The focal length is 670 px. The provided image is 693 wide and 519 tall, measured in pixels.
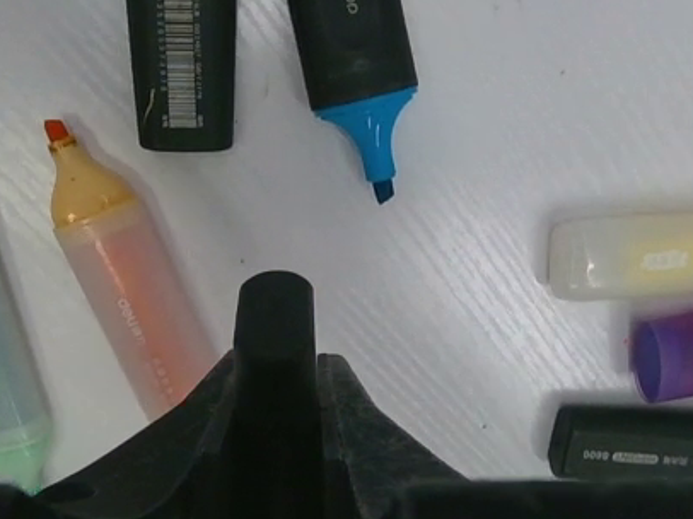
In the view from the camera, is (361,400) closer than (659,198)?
Yes

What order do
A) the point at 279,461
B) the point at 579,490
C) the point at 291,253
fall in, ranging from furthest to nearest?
the point at 291,253, the point at 279,461, the point at 579,490

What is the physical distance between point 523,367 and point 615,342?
29 mm

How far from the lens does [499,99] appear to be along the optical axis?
0.590 ft

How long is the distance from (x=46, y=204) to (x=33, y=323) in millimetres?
34

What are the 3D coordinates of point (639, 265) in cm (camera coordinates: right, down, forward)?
(7.9, 0.2, 18.3)

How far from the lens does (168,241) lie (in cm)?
18.0

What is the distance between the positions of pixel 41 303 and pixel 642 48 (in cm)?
17.4

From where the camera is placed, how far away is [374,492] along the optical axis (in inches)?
2.84

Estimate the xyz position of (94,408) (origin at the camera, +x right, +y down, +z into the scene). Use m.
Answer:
(-0.073, 0.043, 0.188)

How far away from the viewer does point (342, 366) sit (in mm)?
132

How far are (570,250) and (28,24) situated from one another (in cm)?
15.2

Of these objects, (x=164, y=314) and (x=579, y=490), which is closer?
(x=579, y=490)

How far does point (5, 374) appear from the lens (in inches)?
6.85

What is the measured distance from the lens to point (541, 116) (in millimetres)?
182

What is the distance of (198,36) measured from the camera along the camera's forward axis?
0.16 metres

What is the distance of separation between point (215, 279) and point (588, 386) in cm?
11.6

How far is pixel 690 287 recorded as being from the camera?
18.8 cm

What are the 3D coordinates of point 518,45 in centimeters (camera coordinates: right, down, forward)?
(4.4, -5.5, 17.7)

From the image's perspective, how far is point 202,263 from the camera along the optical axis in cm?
18.2

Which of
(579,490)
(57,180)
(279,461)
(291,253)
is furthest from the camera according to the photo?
(291,253)

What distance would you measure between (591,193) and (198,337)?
116mm

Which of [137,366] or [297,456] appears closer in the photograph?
[297,456]
